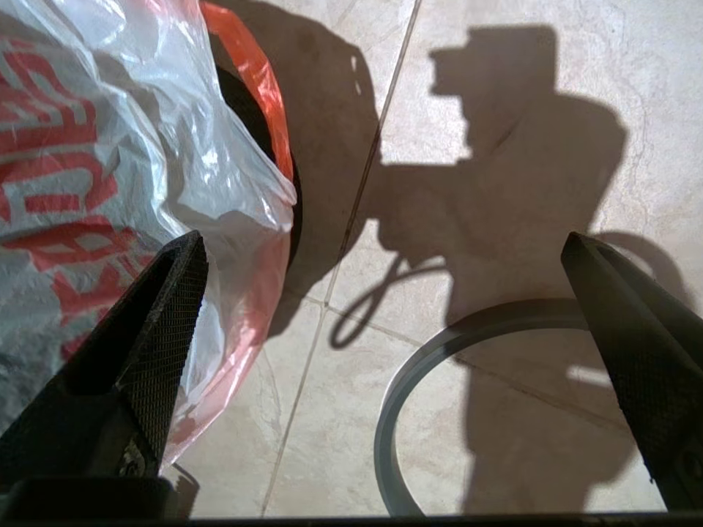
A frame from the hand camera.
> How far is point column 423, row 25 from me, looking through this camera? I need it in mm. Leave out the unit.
270
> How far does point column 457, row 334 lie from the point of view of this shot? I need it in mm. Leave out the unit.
315
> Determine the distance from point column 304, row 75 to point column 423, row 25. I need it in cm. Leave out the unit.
7.8
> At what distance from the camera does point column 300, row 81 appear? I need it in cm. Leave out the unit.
29.9
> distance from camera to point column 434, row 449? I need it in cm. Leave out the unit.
35.9
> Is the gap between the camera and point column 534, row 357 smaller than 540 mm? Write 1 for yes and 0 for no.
1
